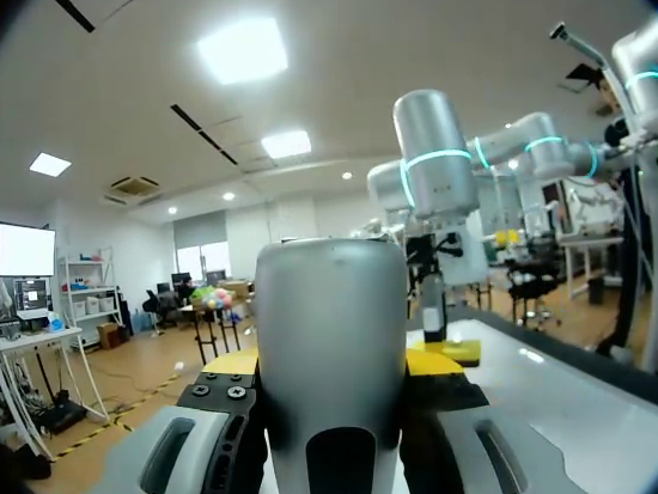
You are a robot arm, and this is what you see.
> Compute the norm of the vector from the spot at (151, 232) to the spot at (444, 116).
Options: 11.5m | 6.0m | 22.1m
6.0m
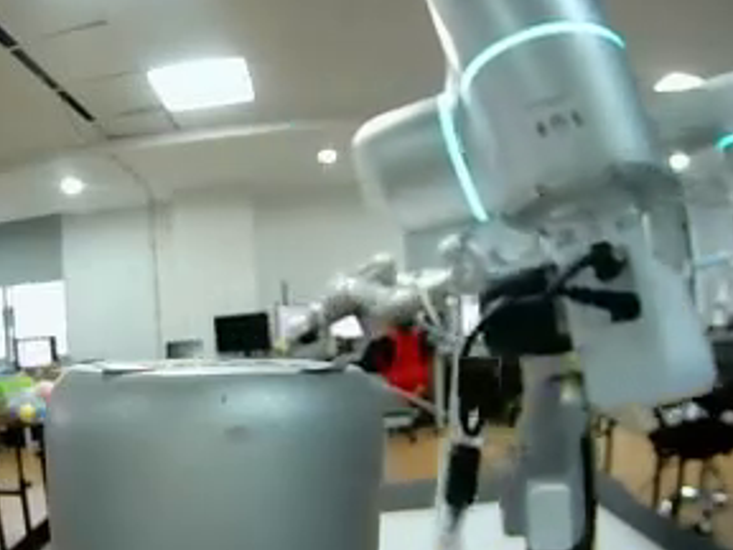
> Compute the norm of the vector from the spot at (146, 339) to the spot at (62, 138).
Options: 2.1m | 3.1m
2.1m
